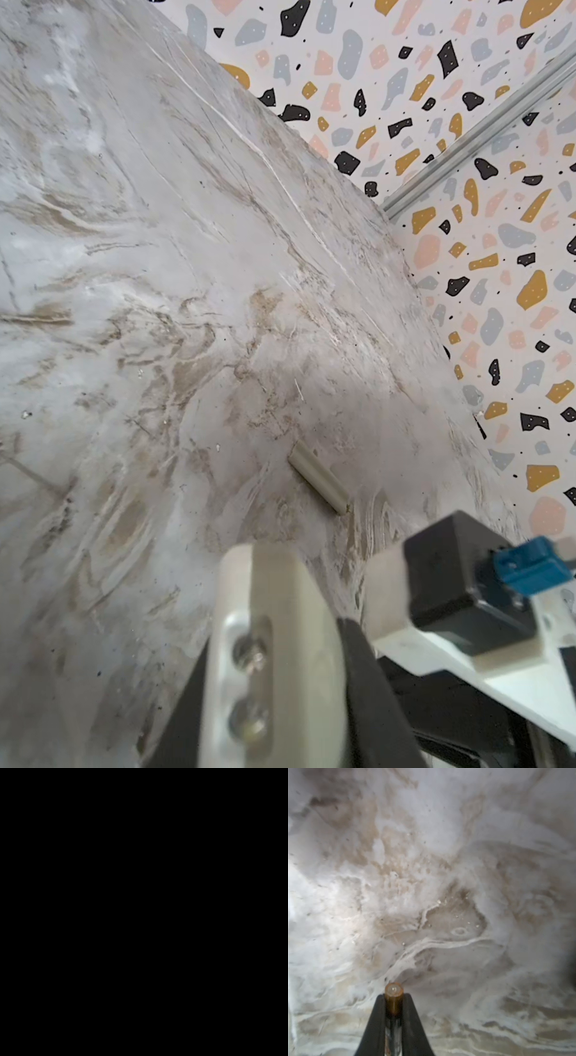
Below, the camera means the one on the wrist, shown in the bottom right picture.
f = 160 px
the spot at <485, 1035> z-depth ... 12 centimeters
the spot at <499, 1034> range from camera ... 12 centimeters
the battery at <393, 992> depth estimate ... 8 centimeters
